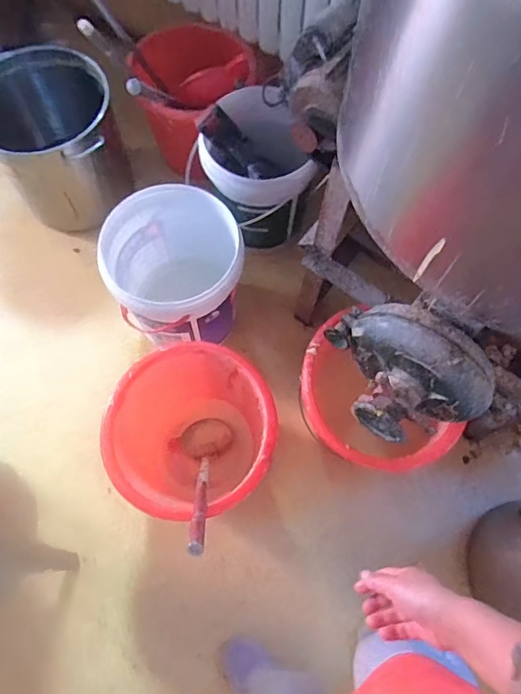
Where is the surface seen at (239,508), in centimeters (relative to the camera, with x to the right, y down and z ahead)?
(-4.8, 37.7, 115.5)

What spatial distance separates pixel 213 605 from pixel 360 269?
890 millimetres

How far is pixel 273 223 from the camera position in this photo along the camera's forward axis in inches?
50.14

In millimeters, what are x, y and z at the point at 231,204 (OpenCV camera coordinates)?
(-71, -352, 1220)

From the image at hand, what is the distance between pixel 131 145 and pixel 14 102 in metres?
0.333

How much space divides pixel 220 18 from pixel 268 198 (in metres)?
0.612

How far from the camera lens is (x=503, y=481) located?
117.3 centimetres

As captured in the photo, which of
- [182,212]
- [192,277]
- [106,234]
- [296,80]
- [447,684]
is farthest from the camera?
[192,277]

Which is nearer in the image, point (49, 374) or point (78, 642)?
point (78, 642)

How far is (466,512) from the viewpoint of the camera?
1.131 meters

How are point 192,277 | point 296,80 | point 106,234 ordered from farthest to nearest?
1. point 192,277
2. point 106,234
3. point 296,80

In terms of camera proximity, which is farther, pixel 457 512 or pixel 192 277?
pixel 192 277

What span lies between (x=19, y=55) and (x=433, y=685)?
154.1cm

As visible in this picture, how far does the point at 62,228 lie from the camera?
1401 mm

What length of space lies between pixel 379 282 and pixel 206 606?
2.872 feet

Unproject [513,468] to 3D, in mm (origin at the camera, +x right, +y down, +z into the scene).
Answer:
(606, 292, 1185)

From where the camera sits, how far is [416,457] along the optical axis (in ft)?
3.093

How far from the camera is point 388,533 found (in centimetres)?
109.1

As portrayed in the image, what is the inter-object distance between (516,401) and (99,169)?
113.9 centimetres

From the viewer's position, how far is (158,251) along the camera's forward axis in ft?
4.017

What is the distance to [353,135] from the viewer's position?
2.339 feet

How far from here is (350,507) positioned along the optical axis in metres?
1.121

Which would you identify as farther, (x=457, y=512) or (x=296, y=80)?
(x=457, y=512)
